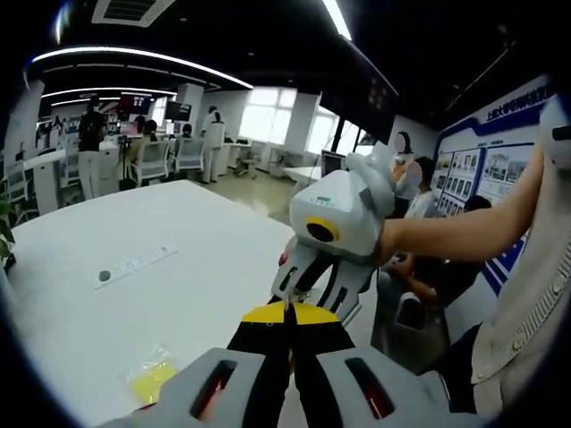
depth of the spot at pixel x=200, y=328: 296 mm
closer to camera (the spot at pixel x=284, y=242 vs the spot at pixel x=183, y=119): the spot at pixel x=284, y=242
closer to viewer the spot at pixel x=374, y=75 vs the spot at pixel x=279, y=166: the spot at pixel x=374, y=75
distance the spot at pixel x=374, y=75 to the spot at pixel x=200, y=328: 1121 mm
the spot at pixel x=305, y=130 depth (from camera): 4678 mm
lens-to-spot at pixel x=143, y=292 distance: 314 mm
